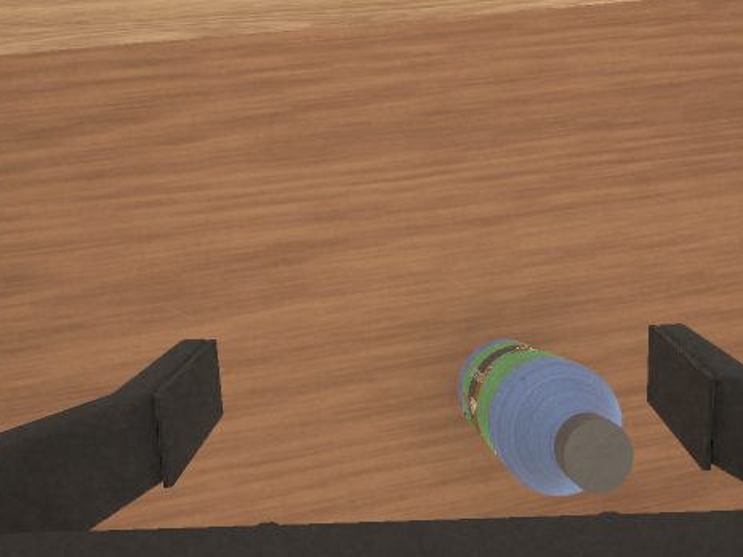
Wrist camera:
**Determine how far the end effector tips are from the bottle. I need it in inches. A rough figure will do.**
Around 6 inches

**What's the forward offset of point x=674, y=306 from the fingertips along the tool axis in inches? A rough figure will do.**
Around 11 inches

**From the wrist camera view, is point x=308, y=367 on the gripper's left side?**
Yes

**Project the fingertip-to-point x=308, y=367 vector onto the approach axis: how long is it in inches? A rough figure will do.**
Around 9 inches

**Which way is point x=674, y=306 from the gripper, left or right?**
Right

